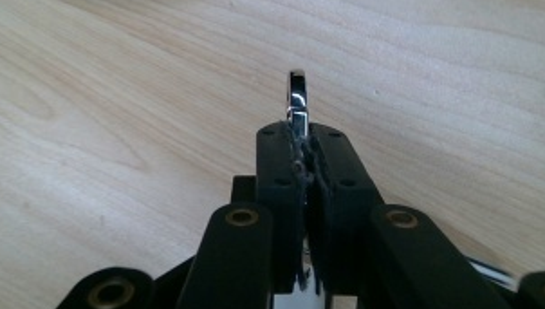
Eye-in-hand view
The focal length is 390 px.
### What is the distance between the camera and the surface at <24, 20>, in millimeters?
172 mm

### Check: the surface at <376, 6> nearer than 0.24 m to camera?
Yes

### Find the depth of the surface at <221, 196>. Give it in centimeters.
16.7 cm

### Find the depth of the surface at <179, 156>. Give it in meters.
0.168 m

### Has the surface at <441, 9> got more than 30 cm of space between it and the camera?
No

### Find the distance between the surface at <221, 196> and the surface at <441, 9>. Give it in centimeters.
12.3 cm

